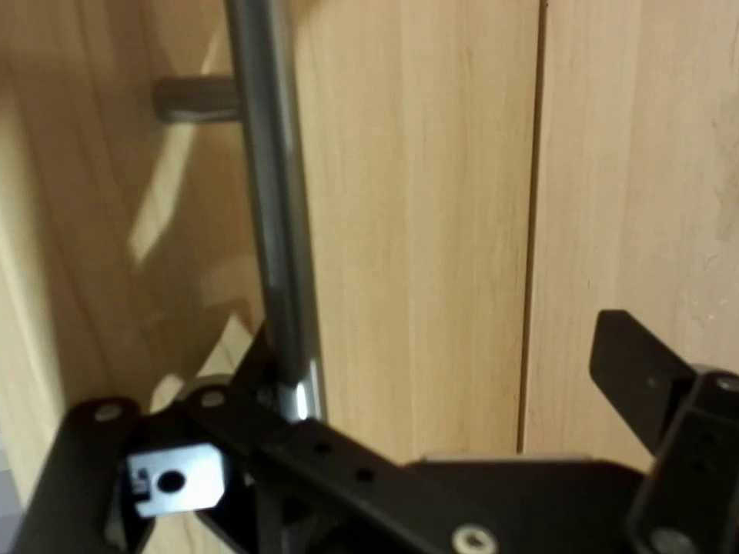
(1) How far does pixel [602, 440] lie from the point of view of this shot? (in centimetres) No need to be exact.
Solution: 54 centimetres
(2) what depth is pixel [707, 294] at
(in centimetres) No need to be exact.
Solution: 51 centimetres
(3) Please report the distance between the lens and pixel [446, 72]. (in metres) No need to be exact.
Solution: 0.40 metres
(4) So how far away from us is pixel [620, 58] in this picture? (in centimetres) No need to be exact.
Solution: 43 centimetres
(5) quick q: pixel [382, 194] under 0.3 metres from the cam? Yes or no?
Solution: No
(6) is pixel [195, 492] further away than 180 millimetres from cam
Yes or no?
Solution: No
